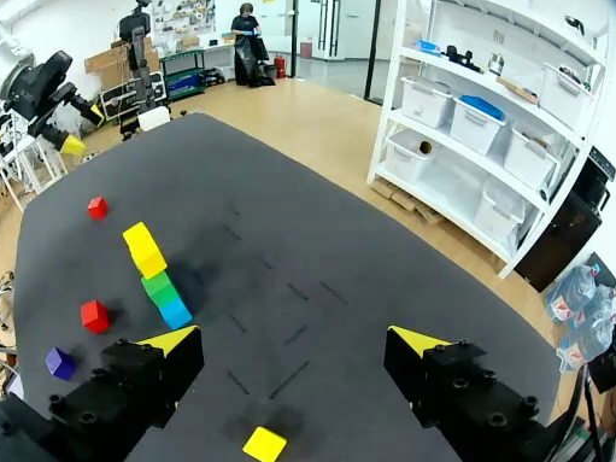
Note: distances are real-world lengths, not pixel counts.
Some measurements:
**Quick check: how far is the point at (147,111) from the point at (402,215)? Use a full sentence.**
A string stretched from the point at (147,111) to the point at (402,215) would measure 2.49 m.

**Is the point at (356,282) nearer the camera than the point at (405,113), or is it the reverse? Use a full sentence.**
From the camera's viewpoint, the closer of the point at (356,282) and the point at (405,113) is the point at (356,282).

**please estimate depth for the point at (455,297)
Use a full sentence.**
The camera sees the point at (455,297) at a depth of 0.32 m.

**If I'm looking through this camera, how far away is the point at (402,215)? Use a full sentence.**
From where the picture was taken, the point at (402,215) is about 1.52 m away.

